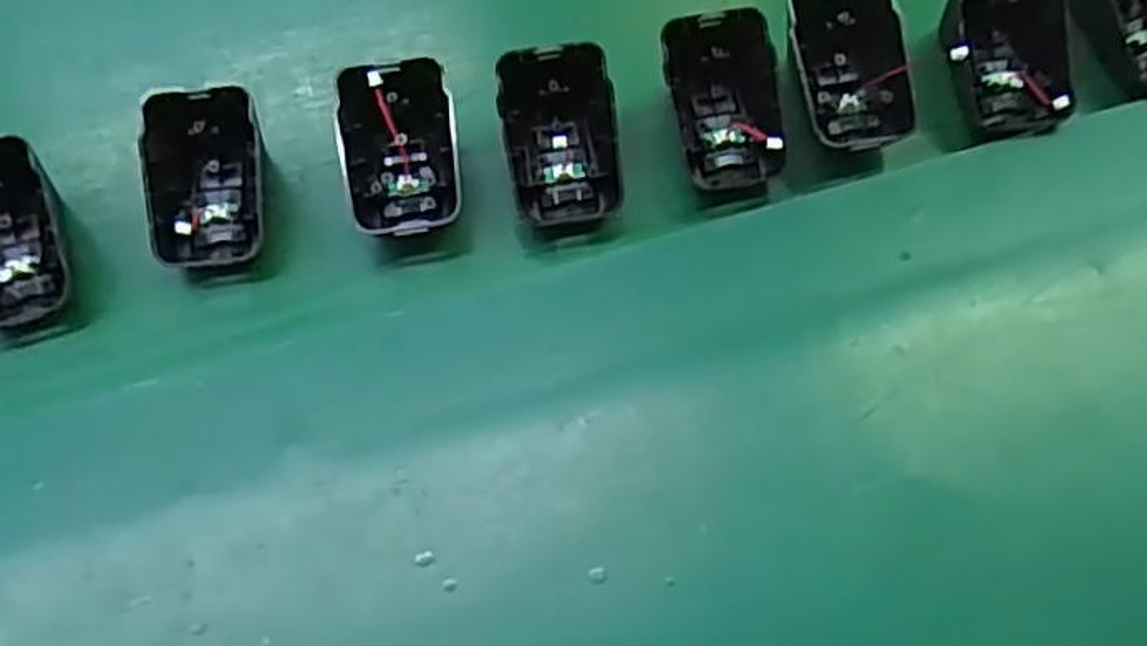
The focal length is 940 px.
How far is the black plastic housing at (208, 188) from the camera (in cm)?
36.6
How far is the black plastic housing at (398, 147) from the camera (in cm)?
37.1
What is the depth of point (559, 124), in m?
0.353
